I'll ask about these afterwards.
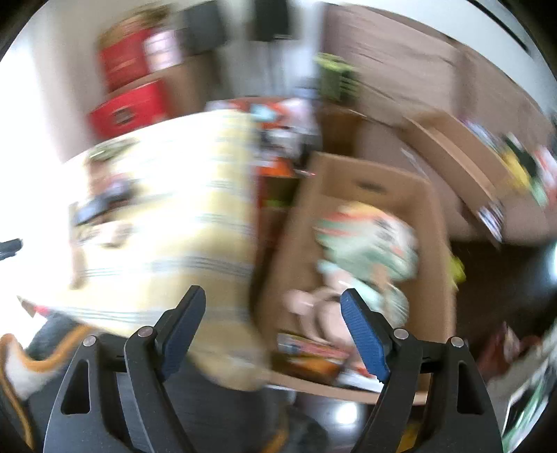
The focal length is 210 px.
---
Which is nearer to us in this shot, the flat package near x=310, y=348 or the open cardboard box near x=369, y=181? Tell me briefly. The flat package, I think.
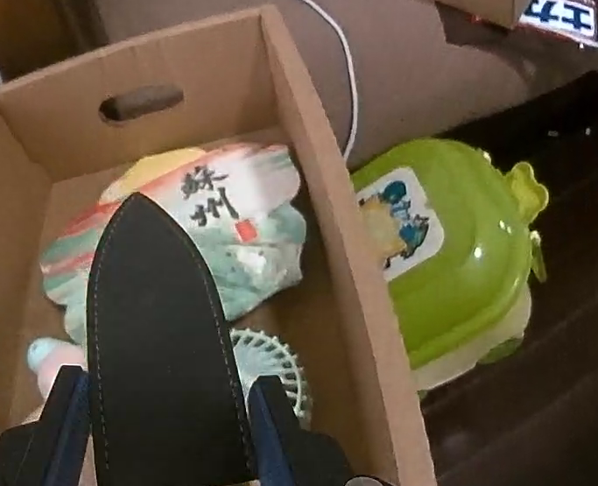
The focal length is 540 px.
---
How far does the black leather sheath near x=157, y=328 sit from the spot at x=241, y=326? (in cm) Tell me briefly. Around 19.3 cm, point to point.
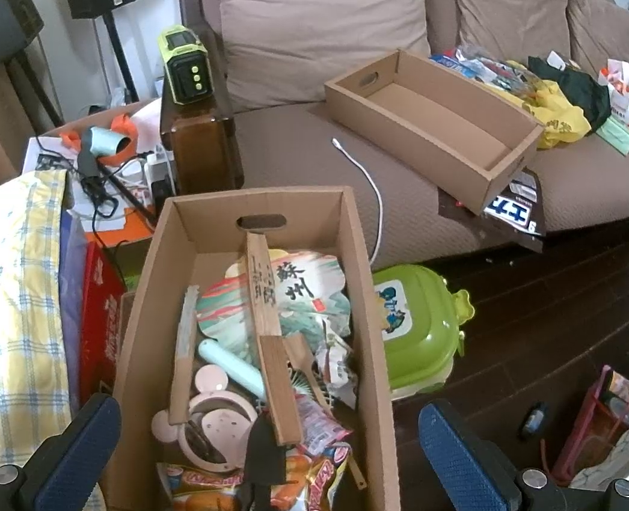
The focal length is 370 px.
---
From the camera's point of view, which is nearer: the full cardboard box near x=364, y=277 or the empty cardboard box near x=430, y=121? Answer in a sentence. Pretty sure it's the full cardboard box.
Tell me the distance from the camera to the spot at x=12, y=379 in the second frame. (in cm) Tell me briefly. Depth: 31.3 cm.
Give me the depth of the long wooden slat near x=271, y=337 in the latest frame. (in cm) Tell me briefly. Depth: 38.5 cm.
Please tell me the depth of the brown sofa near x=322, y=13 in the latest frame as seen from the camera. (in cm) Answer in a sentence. It's roughly 71.1 cm from the lens.
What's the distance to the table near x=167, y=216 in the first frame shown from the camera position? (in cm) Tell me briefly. 20.5 cm, roughly.
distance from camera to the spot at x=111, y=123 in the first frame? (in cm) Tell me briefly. About 56.7 cm from the camera.
